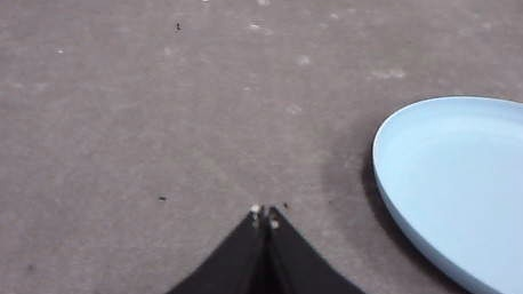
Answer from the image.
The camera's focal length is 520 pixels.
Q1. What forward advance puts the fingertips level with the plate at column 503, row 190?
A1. 0.189 m.

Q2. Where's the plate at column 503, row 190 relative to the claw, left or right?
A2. Right.

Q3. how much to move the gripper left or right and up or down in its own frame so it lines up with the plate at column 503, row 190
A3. Right: 0.156 m, then down: 0.091 m.

